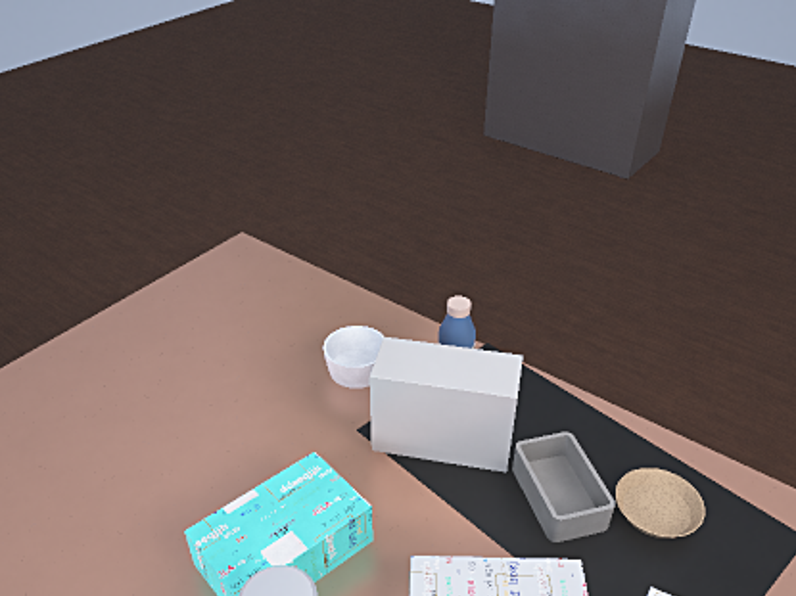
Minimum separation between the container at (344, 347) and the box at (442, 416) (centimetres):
4.8
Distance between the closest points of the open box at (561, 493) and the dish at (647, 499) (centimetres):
1.3
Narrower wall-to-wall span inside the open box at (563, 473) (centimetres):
6.6
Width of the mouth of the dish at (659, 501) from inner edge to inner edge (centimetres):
9.7
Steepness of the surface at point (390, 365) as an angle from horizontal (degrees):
0
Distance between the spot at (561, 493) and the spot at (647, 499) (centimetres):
10.3
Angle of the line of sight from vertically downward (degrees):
54
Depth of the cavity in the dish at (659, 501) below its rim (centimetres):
1.5
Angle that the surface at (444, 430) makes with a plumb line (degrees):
0
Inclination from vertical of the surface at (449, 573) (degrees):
90
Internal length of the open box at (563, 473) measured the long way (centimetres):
11.2
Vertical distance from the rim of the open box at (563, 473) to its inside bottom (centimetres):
3.7
